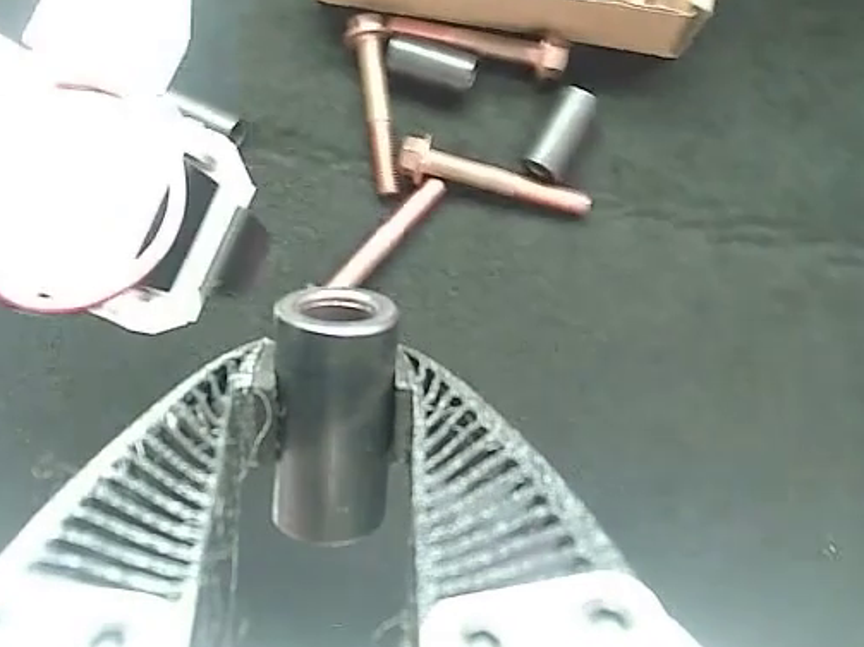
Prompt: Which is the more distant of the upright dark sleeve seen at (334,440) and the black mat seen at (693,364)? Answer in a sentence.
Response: Of the upright dark sleeve seen at (334,440) and the black mat seen at (693,364), the more distant from the viewpoint is the black mat.

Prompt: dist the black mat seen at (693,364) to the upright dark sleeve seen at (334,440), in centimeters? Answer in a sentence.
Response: The direct distance between the black mat seen at (693,364) and the upright dark sleeve seen at (334,440) works out to 21.5 centimeters.

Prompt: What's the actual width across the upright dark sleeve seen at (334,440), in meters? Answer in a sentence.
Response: In reality, the upright dark sleeve seen at (334,440) is 0.017 meters wide.

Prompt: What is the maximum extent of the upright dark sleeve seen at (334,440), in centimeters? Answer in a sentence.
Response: The object referred to as the upright dark sleeve seen at (334,440) is roughly 4.1 centimeters long.

